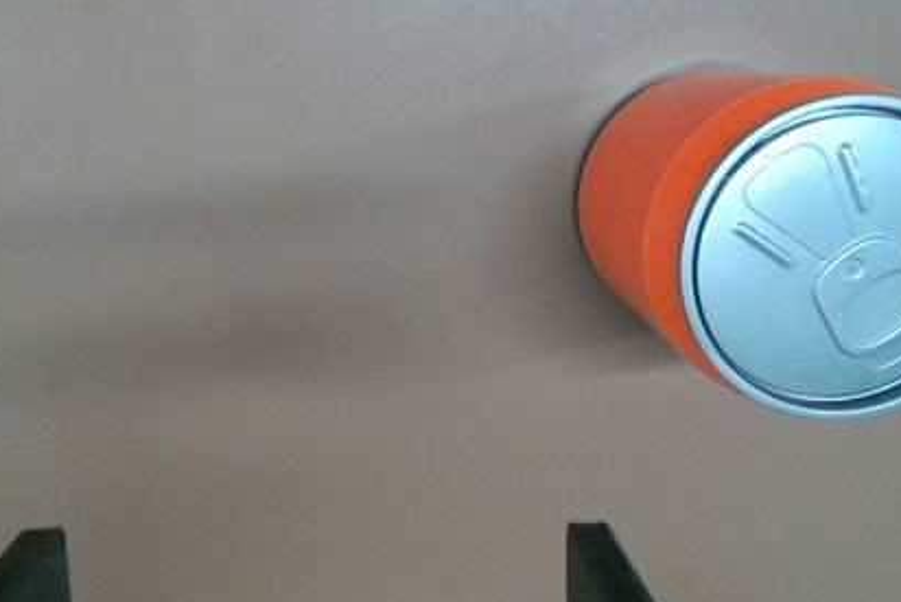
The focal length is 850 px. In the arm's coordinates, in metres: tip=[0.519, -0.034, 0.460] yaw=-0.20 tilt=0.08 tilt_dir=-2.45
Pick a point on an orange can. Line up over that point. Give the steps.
Orange can: at (810, 230)
Spot straight below the gripper: (387, 196)
Error right in the image ~ 0.213 m
Error up in the image ~ 0.010 m (measured in the arm's xy plane; from this camera angle, the point appears below the landing spot)
Image right, in the arm's axes = (cos(yaw), sin(yaw)) = (cos(-0.20), sin(-0.20)) = (0.980, -0.199)
Image up, in the arm's axes = (-sin(yaw), cos(yaw)) = (0.199, 0.980)
Move = error right * image right + error up * image up = 0.213 * (0.980, -0.199) + 0.010 * (0.199, 0.980) = (0.211, -0.033) m
Goal = tip + move = (0.519, -0.034) + (0.211, -0.033) = (0.730, -0.067) m
Length of the move = sqrt(0.211**2 + (-0.033)**2) = 0.214 m
Lined up already (within 0.02 m)? 0.214 >= 0.02, so no
